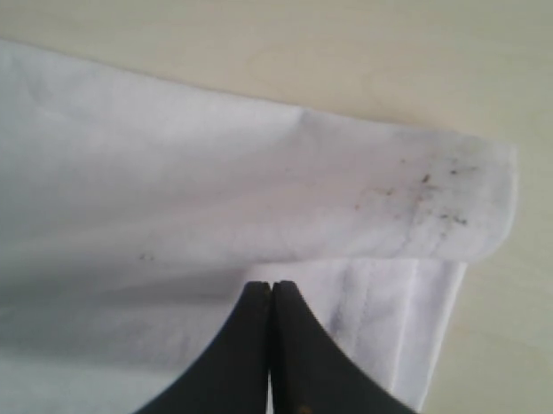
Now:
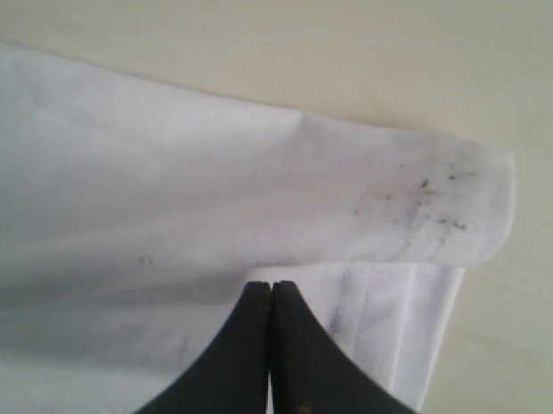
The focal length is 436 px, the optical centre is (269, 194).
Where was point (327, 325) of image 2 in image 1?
[328, 323]
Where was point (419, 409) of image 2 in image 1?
[420, 408]
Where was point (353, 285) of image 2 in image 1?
[354, 282]
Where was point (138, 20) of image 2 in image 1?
[138, 16]
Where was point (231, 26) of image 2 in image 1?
[231, 21]
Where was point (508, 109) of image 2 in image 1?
[509, 104]
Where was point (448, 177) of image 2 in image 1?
[450, 172]
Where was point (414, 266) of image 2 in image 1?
[416, 262]
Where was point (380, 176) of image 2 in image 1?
[381, 172]
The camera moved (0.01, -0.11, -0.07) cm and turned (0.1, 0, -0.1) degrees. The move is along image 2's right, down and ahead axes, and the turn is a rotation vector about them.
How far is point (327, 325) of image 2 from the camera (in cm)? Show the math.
Same point in image 1: (328, 323)
Lens distortion: small
With the camera's turn undone = (328, 323) rotated by (-0.1, 0, 0.1) degrees = (328, 324)
Disparity in x = 328 - 327 = 1 px, too small to triangulate
Depth ~ 14.2 cm
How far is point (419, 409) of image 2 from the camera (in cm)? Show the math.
Same point in image 1: (420, 408)
Lens distortion: small
With the camera's turn undone = (420, 408) rotated by (-0.1, 0, 0.1) degrees = (420, 409)
Disparity in x = 420 - 419 = 1 px, too small to triangulate
Depth ~ 14.3 cm
